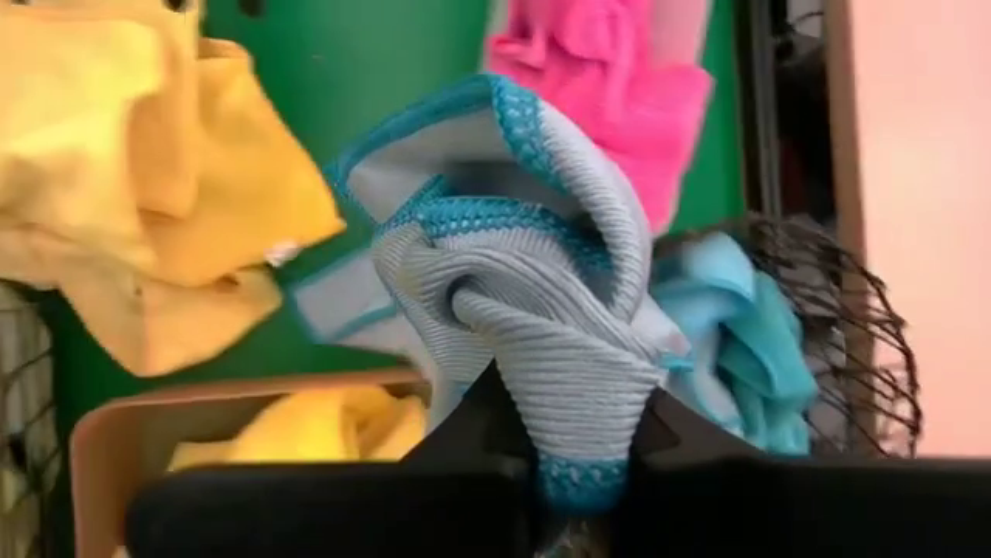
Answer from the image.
If the image were mistakenly rotated a full 360 degrees, which side of centre would the yellow cloth located at (335, 423) land on, right or left?

left

If this photo were printed mirror-reversed across a two-page spread, which page would the gold basket located at (28, 450) be on, left or right?

right

If a curtain were drawn across the photo starting from the right edge, would the gold basket located at (28, 450) be hidden before the centre is?

no

